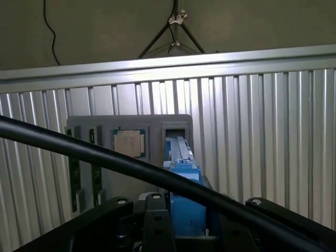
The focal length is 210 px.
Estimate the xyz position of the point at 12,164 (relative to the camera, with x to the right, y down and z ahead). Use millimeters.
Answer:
(-271, 64, 357)

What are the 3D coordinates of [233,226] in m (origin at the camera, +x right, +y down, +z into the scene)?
(0.026, 0.039, 0.082)

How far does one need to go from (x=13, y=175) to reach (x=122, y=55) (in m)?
0.934

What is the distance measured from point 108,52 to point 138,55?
0.543 ft

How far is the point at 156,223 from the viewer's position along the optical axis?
0.274 feet

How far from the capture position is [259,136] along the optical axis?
0.343 m

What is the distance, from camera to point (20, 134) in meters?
0.065

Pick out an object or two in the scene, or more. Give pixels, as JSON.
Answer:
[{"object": "black cable", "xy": [79, 152]}]

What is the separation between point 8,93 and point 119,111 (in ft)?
0.630

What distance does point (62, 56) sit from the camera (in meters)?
1.159

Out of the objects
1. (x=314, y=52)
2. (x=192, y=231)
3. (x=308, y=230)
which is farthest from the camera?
(x=314, y=52)

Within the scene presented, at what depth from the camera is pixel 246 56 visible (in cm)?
32.9

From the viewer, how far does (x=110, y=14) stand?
114.3 cm

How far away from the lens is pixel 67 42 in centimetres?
115.3

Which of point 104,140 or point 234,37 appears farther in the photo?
point 234,37

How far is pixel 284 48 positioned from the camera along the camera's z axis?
32.7 cm

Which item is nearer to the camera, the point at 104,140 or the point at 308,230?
the point at 308,230

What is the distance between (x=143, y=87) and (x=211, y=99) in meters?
0.112
